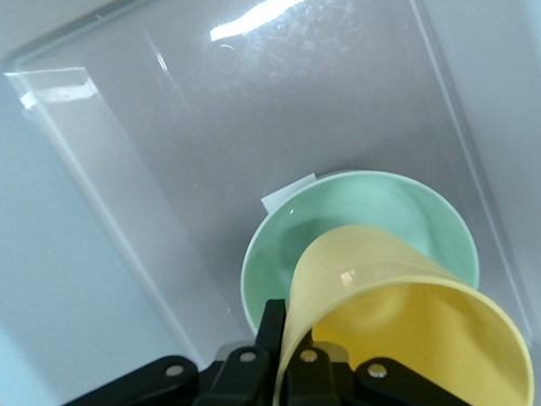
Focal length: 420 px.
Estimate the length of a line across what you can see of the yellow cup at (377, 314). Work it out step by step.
Real size ≈ 7.9 cm
Edge pixels: (289, 303), (520, 334)
Apparent size = √((520 - 289)² + (334 - 303)²) = 233 px
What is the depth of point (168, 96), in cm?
22.7
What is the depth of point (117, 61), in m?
0.221
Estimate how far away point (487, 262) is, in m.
0.261
